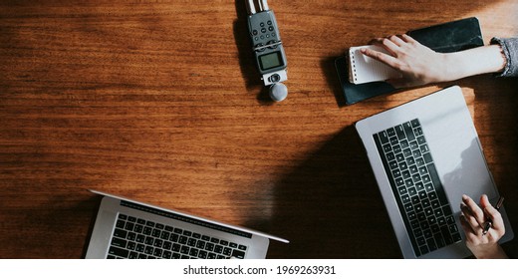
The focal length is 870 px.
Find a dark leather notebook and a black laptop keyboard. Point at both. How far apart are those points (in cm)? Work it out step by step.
Dark leather notebook: pixel (428, 39), depth: about 168.0 cm
Black laptop keyboard: pixel (166, 242), depth: about 168.5 cm
Gap in the image plane: about 63.9 cm
Depth gap = 168.5 - 168.0 = 0.5 cm
Total distance = sqrt(gap in the image plane^2 + depth gap^2) = sqrt(63.9^2 + 0.5^2) = 63.9 cm
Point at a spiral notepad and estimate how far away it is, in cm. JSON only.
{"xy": [369, 67], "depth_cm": 165.9}
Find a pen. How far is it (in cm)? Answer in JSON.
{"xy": [489, 219], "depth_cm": 164.8}
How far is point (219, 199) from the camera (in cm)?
169.6
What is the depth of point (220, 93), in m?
1.679
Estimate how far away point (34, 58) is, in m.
1.674
